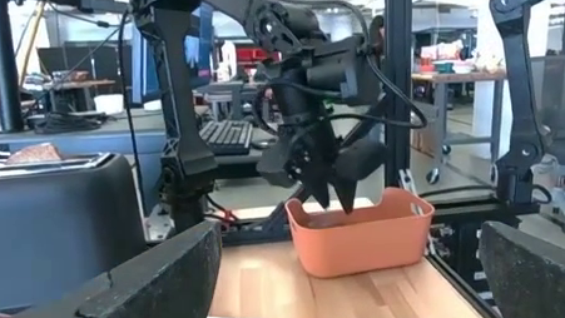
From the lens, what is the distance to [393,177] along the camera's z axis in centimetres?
68.8

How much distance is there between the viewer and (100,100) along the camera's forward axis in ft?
4.789

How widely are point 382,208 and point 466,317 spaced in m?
0.255

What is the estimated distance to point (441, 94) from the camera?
3502mm

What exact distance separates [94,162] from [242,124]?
86.1 cm

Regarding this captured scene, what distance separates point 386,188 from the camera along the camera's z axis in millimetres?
697

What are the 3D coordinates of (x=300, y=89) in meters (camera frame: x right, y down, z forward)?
(0.022, -0.082, 0.482)

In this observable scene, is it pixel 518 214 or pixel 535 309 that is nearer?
pixel 535 309

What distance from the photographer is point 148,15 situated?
24.31 inches

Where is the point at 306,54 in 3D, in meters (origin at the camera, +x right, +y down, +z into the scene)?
(0.028, -0.118, 0.462)

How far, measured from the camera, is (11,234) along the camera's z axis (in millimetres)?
489

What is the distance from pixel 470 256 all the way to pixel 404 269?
0.779ft

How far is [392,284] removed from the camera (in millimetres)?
523

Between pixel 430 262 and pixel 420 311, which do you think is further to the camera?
pixel 430 262

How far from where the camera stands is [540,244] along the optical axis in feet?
0.272

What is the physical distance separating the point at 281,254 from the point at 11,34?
36.47 inches

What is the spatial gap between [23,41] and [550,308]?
1293 mm

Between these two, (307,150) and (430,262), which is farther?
(430,262)

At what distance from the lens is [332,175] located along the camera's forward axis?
517mm

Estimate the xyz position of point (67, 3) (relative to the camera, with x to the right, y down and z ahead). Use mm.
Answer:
(-562, -409, 1115)

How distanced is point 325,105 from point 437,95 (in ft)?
10.916

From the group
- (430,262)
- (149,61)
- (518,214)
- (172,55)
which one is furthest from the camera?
(149,61)

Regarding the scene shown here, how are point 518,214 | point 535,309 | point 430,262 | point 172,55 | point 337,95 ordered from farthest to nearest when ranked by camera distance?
point 518,214 → point 172,55 → point 430,262 → point 337,95 → point 535,309
